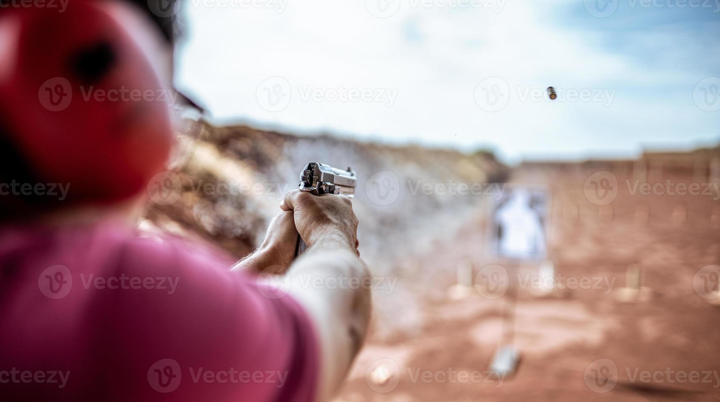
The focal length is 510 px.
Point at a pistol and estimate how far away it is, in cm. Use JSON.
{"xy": [324, 186], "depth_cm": 73.0}
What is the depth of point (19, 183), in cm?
44.7
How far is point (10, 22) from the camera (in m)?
0.445
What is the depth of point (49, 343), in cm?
43.4
